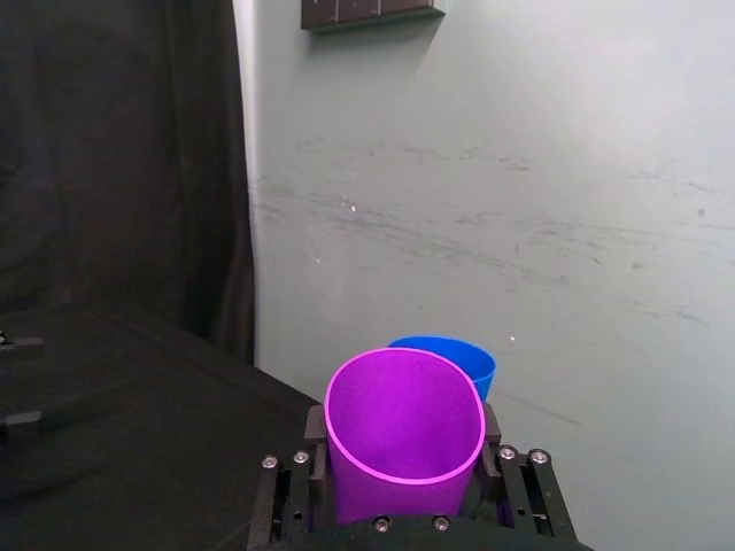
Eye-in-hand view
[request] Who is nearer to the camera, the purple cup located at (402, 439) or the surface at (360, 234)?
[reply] the purple cup located at (402, 439)
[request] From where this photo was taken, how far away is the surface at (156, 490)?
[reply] 37.9 centimeters
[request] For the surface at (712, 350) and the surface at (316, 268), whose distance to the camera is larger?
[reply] the surface at (316, 268)
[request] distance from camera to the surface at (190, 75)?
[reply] 82.7 centimeters
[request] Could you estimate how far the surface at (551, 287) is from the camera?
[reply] 60.1 centimeters
